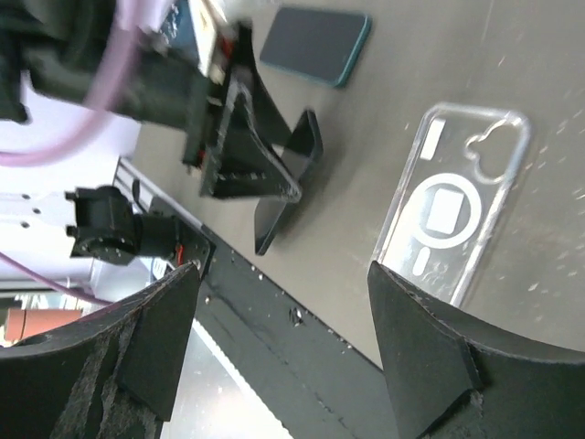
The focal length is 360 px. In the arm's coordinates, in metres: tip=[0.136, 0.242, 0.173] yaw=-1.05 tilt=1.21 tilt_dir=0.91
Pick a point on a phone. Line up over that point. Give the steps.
Phone: at (315, 45)
Spot straight below the gripper: (441, 278)
Error right in the image ~ -0.106 m
Error up in the image ~ 0.239 m
Image right, in the arm's axes = (cos(yaw), sin(yaw)) = (cos(-1.05), sin(-1.05)) = (0.498, -0.867)
Image up, in the arm's axes = (-sin(yaw), cos(yaw)) = (0.867, 0.498)
Move = error right * image right + error up * image up = -0.106 * (0.498, -0.867) + 0.239 * (0.867, 0.498) = (0.154, 0.211) m
Goal = tip + move = (0.136, 0.242) + (0.154, 0.211) = (0.290, 0.453) m
Distance to move = sqrt(0.154**2 + 0.211**2) = 0.261 m
Lined up already (within 0.02 m)? 0.261 >= 0.02, so no
